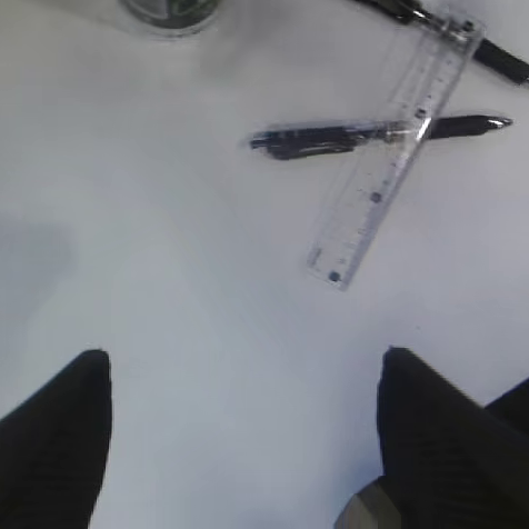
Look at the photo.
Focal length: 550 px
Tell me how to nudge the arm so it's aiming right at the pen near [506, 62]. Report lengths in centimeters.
14.6 centimetres right and 5.7 centimetres up
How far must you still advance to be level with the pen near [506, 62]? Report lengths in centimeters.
approx. 22.1 centimetres
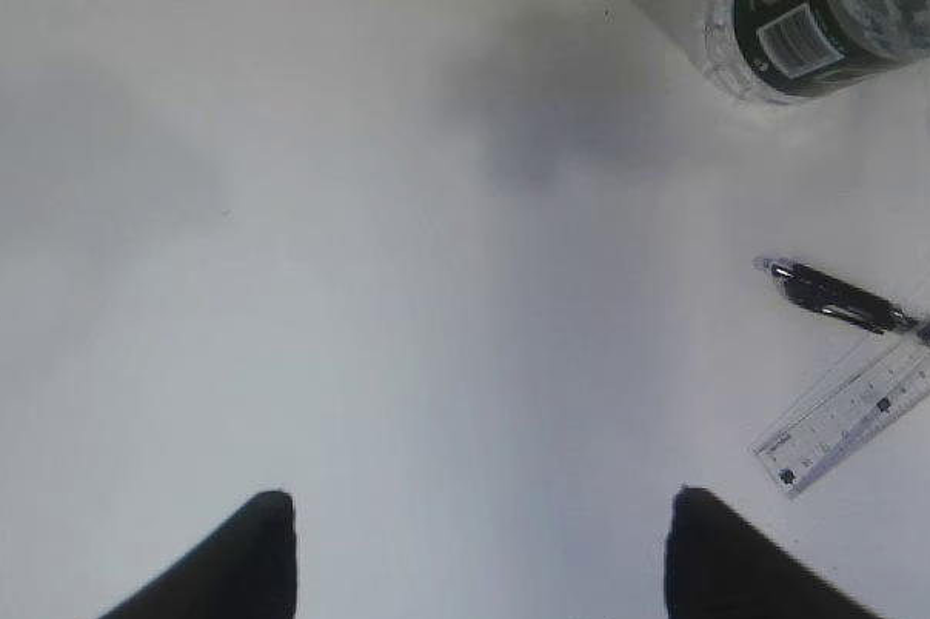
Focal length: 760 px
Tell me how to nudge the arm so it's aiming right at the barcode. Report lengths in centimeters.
10.3 centimetres right and 7.4 centimetres up
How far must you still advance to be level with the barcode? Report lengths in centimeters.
approx. 16.4 centimetres
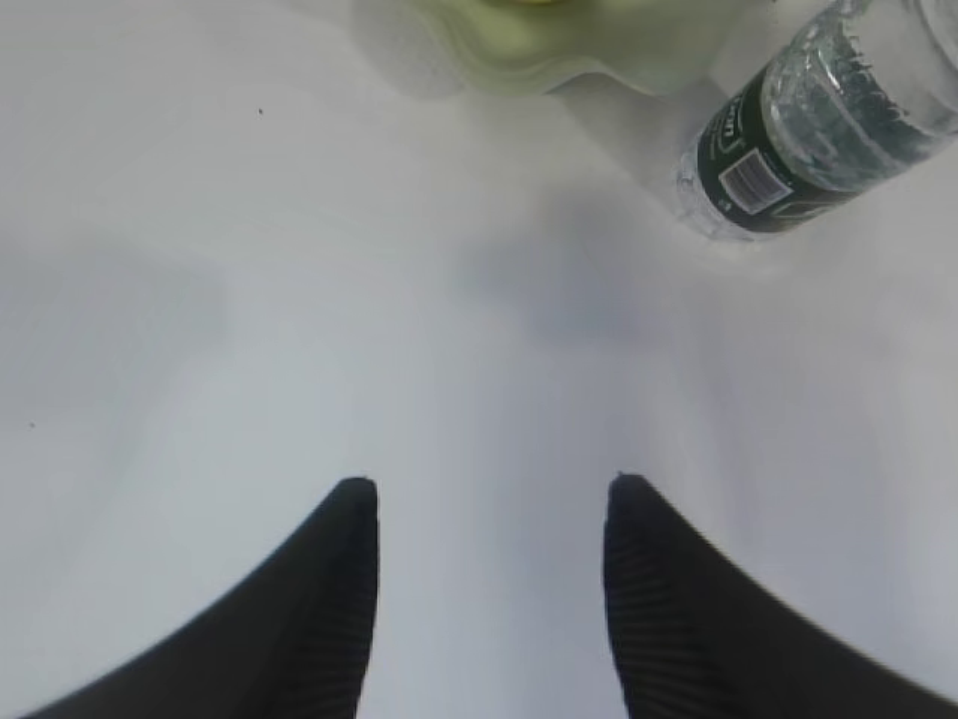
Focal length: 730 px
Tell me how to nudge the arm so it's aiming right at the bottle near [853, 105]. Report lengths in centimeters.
11.1 centimetres right and 5.7 centimetres up
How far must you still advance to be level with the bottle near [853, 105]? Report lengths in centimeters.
approx. 13.6 centimetres
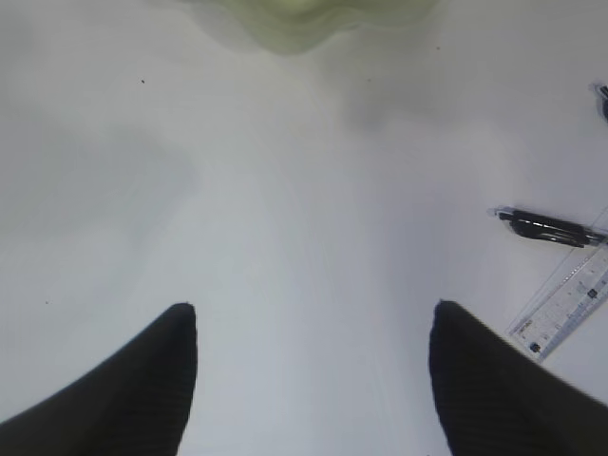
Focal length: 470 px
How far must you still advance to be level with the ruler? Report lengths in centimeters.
approx. 16.4 centimetres
